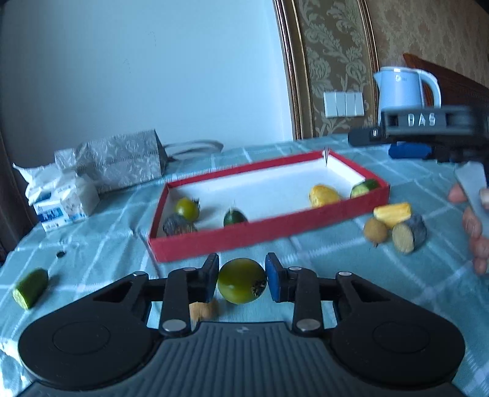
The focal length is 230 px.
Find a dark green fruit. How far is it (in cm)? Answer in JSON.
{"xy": [234, 216], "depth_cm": 24.8}
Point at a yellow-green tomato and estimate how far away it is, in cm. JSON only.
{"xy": [187, 209], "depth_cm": 30.5}
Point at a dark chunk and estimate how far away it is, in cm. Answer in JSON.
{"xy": [177, 225], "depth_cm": 25.4}
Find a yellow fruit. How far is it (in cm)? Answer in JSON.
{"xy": [324, 195], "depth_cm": 29.0}
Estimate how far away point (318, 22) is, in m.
0.58
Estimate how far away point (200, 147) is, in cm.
63.6
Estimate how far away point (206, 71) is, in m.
0.68
